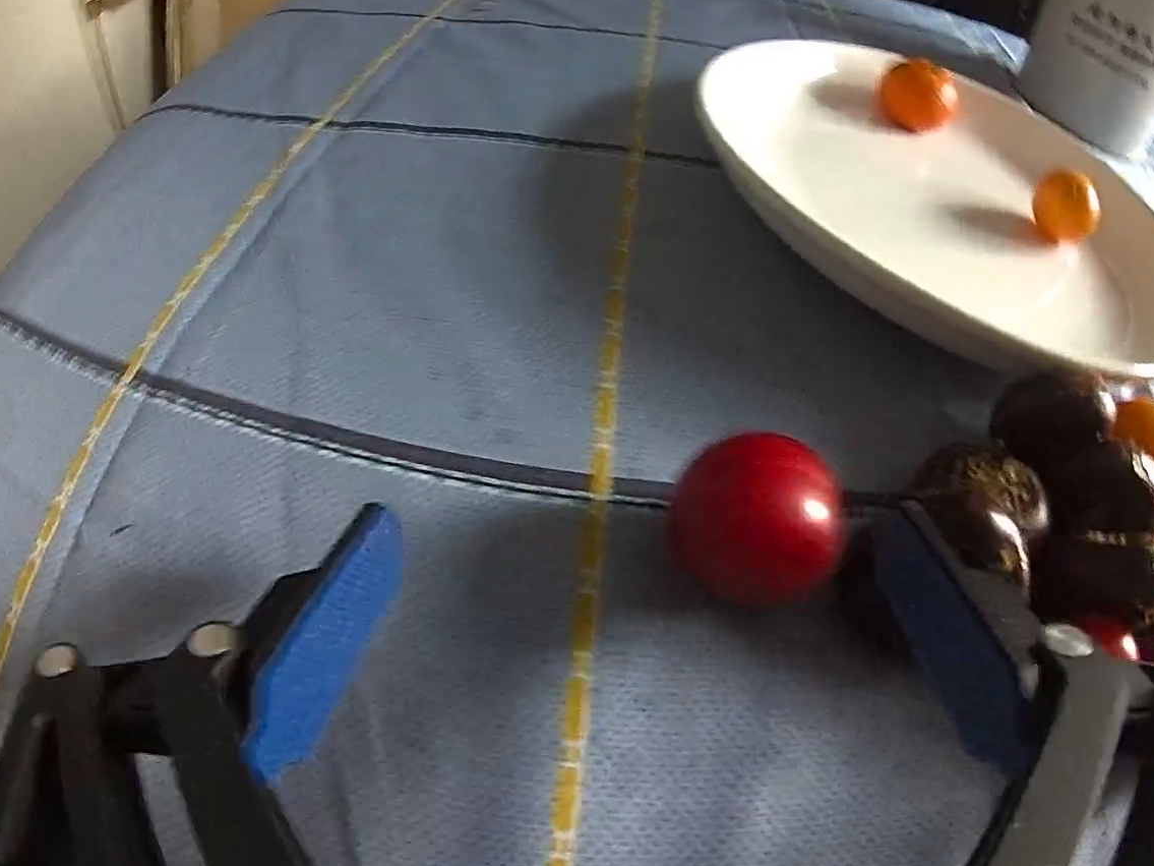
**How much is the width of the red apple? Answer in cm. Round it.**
4 cm

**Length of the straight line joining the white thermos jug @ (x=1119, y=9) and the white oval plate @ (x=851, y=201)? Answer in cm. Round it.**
35 cm

